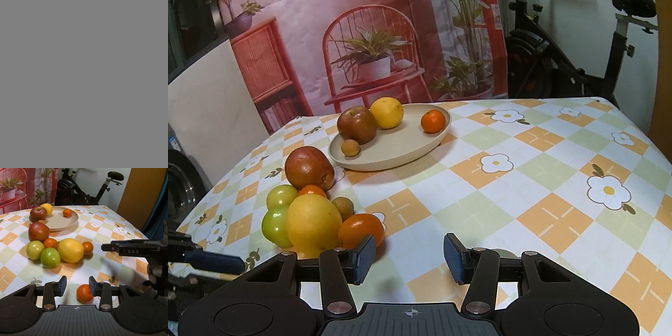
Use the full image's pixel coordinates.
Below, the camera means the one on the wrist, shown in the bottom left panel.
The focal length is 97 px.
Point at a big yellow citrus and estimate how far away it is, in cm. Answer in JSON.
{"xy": [71, 250], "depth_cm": 20.7}
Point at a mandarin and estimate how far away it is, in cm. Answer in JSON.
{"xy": [67, 212], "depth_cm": 37.6}
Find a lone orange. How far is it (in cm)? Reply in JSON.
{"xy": [83, 294], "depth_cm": 16.1}
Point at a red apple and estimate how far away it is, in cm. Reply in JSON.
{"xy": [38, 213], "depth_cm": 29.9}
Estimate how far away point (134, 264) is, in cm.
27.4
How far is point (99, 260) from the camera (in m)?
0.263
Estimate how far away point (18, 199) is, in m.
0.704
